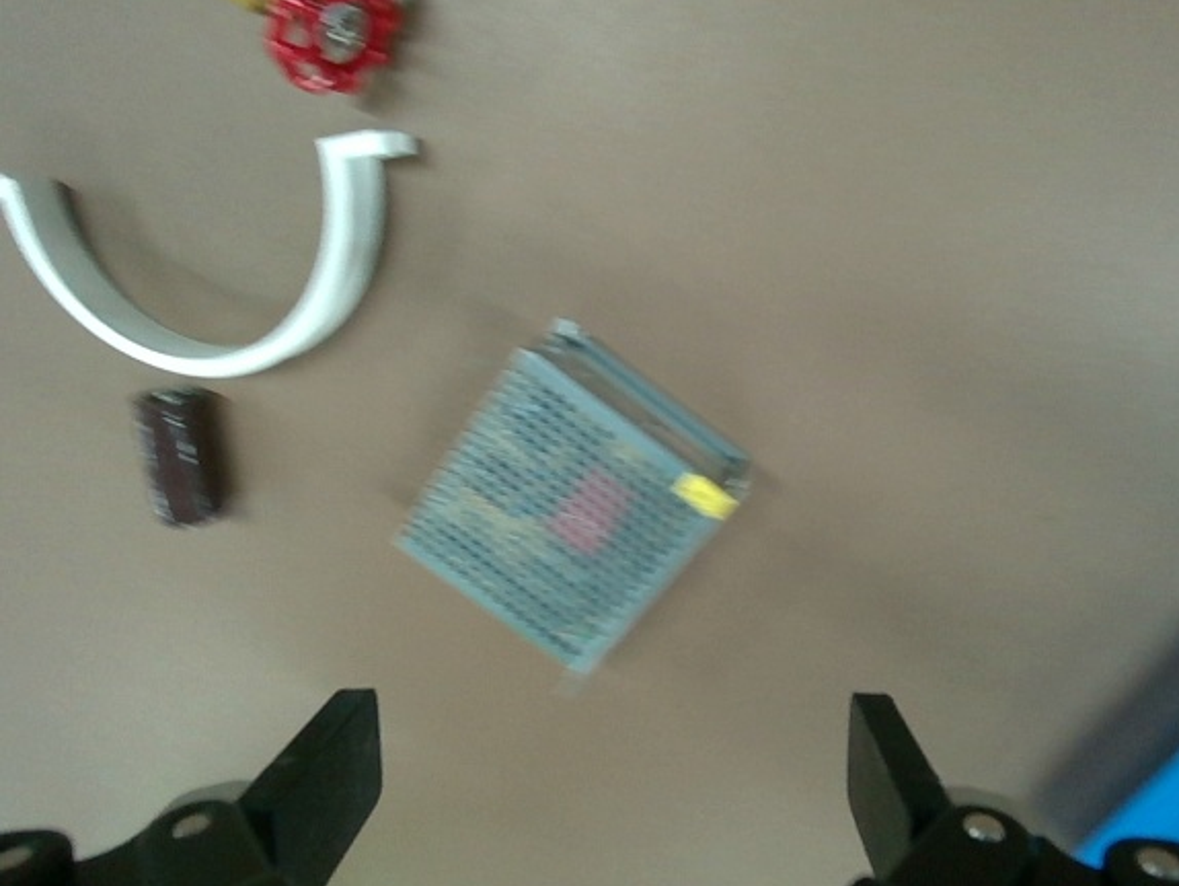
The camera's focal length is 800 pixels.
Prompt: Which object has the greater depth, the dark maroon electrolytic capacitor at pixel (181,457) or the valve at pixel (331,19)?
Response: the dark maroon electrolytic capacitor

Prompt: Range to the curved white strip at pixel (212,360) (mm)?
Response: 351 mm

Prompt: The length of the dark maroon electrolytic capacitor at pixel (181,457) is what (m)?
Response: 0.066 m

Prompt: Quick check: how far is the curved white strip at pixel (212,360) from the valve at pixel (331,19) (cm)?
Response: 15.9 cm

